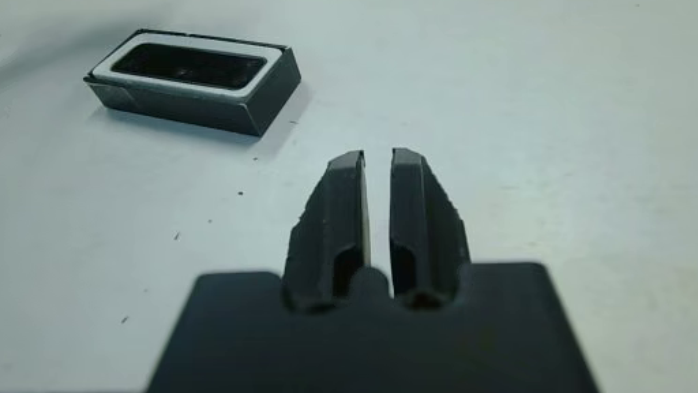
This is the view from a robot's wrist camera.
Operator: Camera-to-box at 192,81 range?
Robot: 20.6 cm.
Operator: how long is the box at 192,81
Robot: 10.9 cm.
